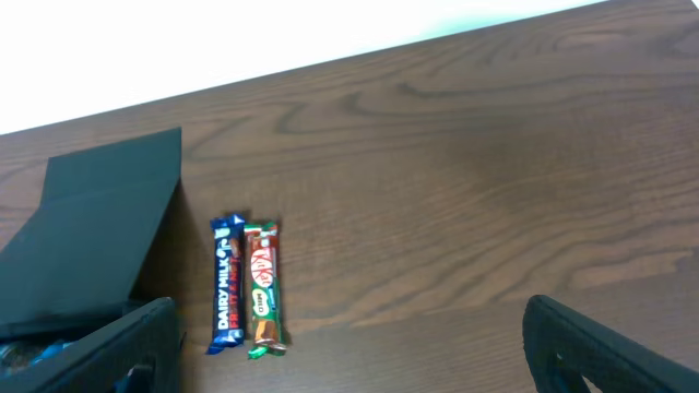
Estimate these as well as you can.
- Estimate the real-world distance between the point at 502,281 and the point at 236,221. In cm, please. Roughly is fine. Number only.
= 30
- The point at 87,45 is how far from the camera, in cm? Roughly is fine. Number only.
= 45
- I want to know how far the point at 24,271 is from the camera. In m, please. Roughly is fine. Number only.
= 0.38
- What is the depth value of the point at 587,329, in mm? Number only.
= 72
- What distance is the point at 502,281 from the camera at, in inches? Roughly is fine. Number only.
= 14
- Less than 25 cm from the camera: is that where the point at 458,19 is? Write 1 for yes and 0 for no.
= 0
